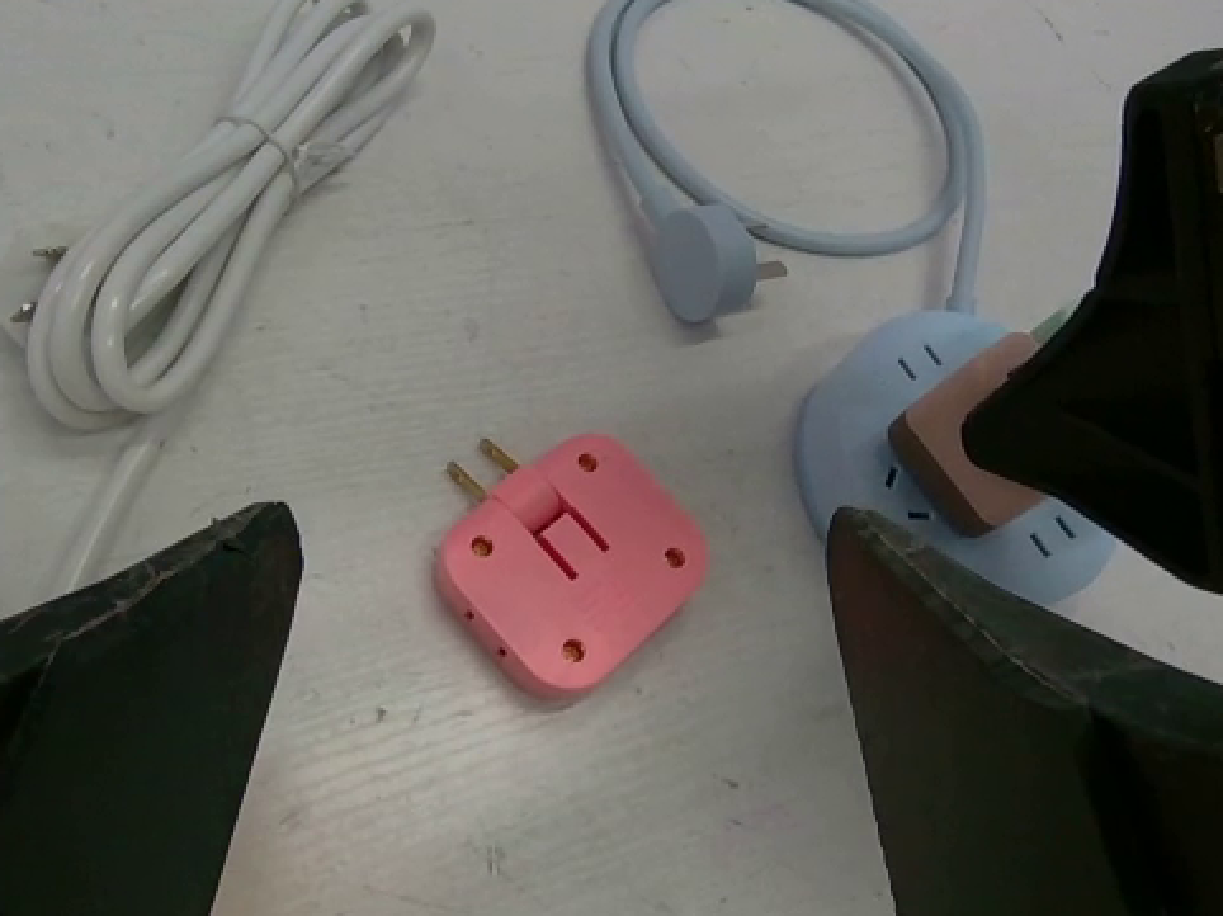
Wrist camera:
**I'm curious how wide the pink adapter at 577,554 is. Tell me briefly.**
The breadth of the pink adapter at 577,554 is about 66 millimetres.

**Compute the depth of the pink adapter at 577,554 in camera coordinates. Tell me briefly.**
The distance from the camera to the pink adapter at 577,554 is 268 millimetres.

